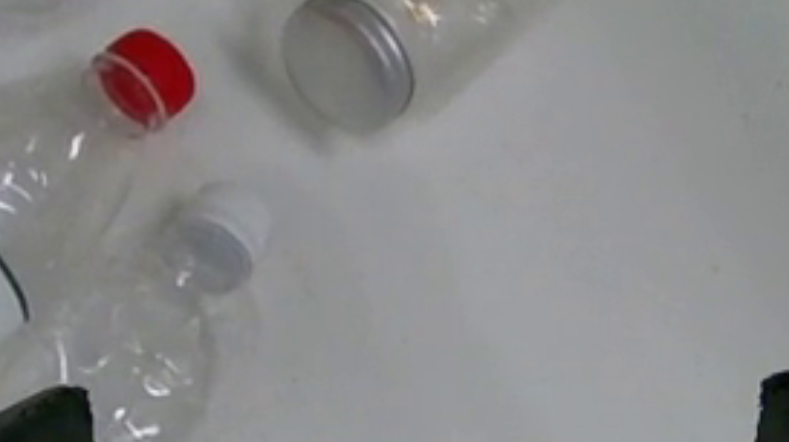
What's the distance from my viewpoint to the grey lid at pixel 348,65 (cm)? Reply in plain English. The grey lid at pixel 348,65 appears at a camera distance of 42.0 cm.
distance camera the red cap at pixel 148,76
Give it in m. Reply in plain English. From where the picture was taken, the red cap at pixel 148,76 is about 0.381 m away.
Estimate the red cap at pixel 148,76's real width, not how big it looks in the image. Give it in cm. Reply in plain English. The estimated width of the red cap at pixel 148,76 is 3.2 cm.
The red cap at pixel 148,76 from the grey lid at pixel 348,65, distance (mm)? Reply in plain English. The segment joining the red cap at pixel 148,76 and the grey lid at pixel 348,65 has a length of 75 mm.
